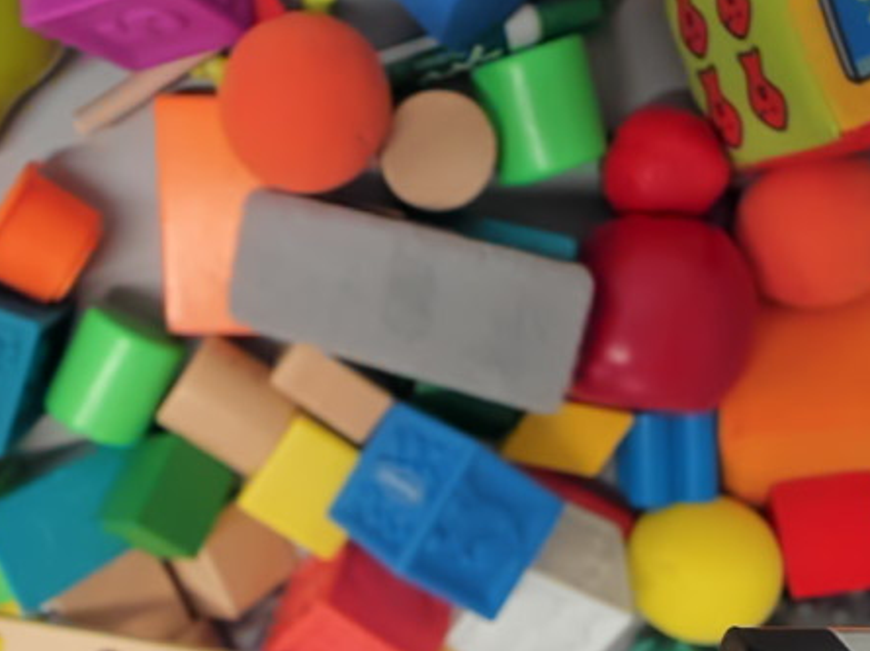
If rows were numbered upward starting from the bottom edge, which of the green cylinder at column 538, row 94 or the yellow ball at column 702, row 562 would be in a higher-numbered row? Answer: the green cylinder
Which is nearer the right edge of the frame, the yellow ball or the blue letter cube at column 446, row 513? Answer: the yellow ball
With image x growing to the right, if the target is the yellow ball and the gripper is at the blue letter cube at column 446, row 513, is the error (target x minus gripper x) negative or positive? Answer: positive
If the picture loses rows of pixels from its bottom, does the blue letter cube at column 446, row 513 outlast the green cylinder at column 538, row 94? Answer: no
